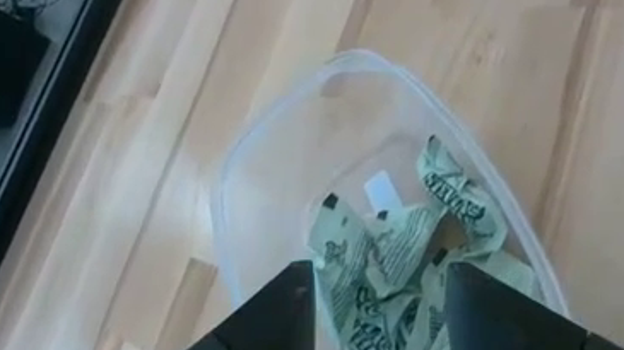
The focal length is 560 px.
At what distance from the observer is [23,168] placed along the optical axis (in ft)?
1.298

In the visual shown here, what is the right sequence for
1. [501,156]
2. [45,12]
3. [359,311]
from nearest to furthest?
[359,311] < [501,156] < [45,12]

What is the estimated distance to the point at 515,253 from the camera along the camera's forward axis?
0.186 metres

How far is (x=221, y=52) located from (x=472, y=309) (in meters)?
0.274

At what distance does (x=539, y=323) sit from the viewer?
0.251ft

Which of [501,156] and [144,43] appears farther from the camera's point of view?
[144,43]

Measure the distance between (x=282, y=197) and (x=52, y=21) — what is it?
8.350 feet

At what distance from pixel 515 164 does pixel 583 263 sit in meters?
0.044

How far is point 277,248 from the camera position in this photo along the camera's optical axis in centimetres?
25.2

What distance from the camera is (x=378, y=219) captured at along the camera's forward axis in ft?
0.723

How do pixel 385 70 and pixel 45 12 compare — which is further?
pixel 45 12

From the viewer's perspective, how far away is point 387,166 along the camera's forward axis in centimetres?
23.5

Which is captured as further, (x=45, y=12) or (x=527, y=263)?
(x=45, y=12)

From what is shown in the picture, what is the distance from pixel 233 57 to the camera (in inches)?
12.74

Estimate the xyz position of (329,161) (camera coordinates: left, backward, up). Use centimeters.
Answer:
(-0.8, -25.4, 0.6)

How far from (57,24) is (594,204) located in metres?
2.592

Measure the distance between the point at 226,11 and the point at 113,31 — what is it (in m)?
0.119

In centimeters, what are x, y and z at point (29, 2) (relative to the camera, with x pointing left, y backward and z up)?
(130.3, -261.4, 79.8)

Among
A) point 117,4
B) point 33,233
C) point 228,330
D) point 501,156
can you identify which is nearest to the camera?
point 228,330

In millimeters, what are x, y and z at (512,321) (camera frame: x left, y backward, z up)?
(-29, -77, -21)

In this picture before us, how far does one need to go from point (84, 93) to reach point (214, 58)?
0.130 meters

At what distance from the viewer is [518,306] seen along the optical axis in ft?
0.270

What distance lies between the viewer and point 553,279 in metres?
0.178
